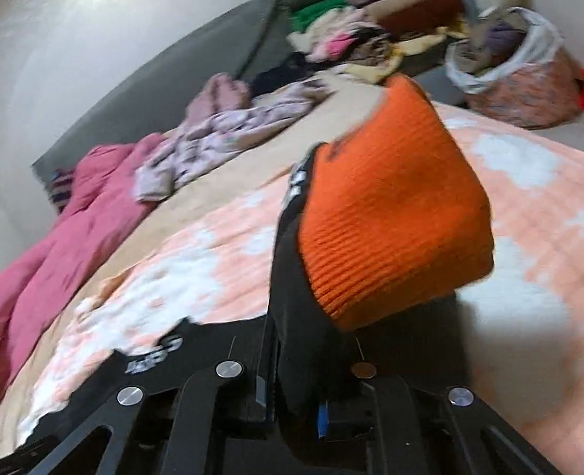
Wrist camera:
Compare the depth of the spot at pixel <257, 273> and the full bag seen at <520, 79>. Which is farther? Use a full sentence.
Of the spot at pixel <257, 273> and the full bag seen at <520, 79>, the one farther from the camera is the full bag seen at <520, 79>.

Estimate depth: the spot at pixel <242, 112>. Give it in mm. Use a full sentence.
From the lens, the spot at pixel <242, 112> is about 1022 mm away.

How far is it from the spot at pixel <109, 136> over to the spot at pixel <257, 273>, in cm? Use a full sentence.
The 3D distance between the spot at pixel <109, 136> and the spot at pixel <257, 273> comes to 197.2 cm.

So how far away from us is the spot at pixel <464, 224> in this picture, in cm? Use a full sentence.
Seen from the camera, the spot at pixel <464, 224> lies at a depth of 6.1 cm.

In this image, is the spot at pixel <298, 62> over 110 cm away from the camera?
yes

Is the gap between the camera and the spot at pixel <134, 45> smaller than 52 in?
no

